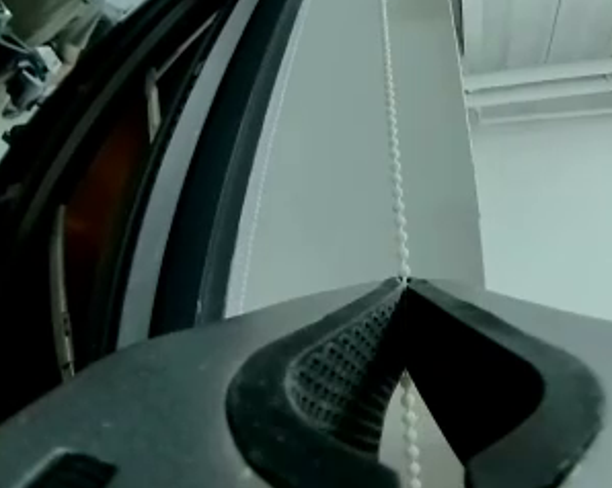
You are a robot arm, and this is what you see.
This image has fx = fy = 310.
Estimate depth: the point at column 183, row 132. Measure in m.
0.30 meters.

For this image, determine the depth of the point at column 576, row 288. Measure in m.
1.30 meters.

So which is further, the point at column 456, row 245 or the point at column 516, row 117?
The point at column 516, row 117.

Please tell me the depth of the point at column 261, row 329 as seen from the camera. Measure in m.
0.09 meters.

